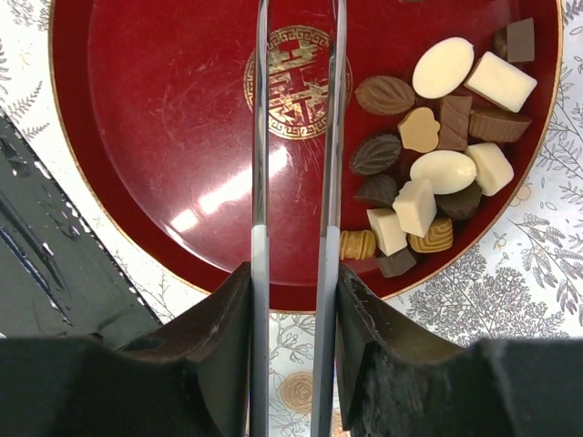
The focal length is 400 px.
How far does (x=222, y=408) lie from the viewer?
0.283 feet

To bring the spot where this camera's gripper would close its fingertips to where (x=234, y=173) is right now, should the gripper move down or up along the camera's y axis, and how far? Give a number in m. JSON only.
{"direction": "up", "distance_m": 0.051}

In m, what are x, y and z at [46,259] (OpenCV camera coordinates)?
(-0.188, 0.032, 0.302)

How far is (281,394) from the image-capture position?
1.039 feet

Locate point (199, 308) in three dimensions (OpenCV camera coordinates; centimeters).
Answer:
(-2.3, 2.2, 9.8)

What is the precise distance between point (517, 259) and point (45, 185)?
1.130 ft

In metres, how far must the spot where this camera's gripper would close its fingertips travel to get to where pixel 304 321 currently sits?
0.162

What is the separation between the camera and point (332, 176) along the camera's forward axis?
0.132 metres

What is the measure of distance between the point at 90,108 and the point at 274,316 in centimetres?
19.6

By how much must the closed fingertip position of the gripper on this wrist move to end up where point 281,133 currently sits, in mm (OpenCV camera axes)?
(-8, -77, 114)

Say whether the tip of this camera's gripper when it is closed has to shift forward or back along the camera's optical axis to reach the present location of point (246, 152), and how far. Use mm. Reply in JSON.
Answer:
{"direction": "forward", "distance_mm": 119}

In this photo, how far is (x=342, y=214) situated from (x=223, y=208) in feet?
0.275

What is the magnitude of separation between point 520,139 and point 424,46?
82 millimetres

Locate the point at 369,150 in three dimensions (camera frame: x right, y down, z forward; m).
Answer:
(0.049, -0.043, 0.247)

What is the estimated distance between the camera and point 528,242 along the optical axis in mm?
273

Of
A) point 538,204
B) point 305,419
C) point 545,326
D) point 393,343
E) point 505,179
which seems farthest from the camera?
point 305,419

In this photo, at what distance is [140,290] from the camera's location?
30.3cm

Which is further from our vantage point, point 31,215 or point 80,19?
point 31,215

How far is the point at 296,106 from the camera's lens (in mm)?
258

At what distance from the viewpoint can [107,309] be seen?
1.011ft

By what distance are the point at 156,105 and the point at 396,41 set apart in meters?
0.161

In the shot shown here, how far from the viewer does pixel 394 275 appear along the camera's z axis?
0.259m

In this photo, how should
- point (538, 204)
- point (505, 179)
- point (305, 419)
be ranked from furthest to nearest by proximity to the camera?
point (305, 419) → point (538, 204) → point (505, 179)

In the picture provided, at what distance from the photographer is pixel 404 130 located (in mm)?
242

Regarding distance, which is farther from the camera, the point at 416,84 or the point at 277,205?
the point at 277,205

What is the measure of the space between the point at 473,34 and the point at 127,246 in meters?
0.276

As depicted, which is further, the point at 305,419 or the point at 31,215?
the point at 305,419
